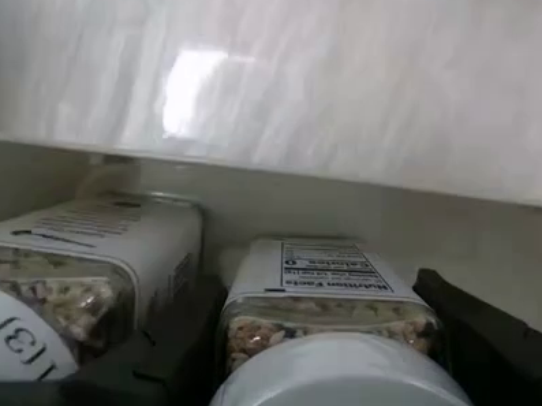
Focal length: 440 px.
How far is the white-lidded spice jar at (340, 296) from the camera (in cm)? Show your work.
Real size ≈ 3.8 cm
Edge pixels: (224, 306), (412, 290)
Size in the image = √((412 - 224)² + (306 - 290)²) = 189 px
Distance from the camera = focal length · real size / size in the image = 440 · 3.8 / 189 = 8.8 cm
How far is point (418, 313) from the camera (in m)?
0.081
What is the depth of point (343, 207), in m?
0.156
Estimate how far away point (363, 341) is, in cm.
6.5
